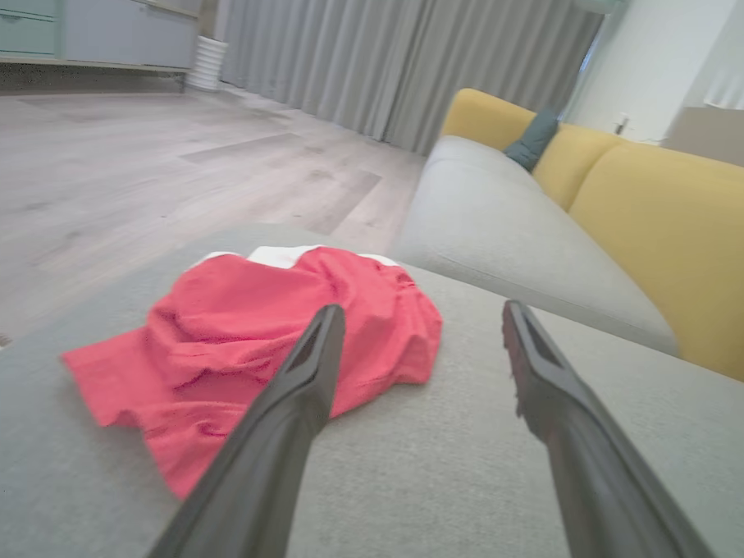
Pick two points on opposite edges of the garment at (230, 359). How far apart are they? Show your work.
True size ≈ 27.9 cm
Edges: (98, 423), (408, 274)
Apparent size = √((408 - 98)² + (423 - 274)²) = 344 px
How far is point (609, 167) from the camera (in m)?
1.47
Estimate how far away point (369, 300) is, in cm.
31.5
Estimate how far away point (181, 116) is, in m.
2.17
